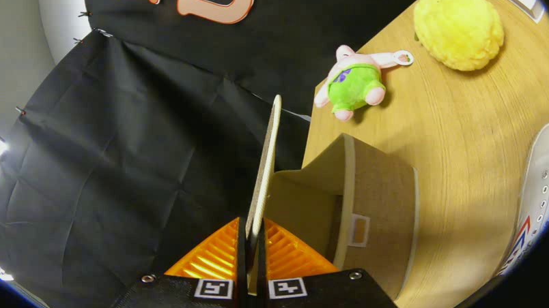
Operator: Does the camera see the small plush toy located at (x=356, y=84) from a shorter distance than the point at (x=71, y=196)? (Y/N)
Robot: Y
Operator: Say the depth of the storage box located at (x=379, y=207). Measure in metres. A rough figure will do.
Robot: Roughly 0.24 m from the viewpoint.
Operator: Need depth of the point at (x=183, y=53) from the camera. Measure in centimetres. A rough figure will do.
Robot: Around 97 cm.
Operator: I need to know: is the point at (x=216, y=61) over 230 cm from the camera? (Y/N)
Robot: N
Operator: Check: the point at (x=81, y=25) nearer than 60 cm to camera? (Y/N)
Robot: N
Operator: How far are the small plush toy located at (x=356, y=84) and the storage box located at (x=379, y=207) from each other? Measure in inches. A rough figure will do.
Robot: ~12 in
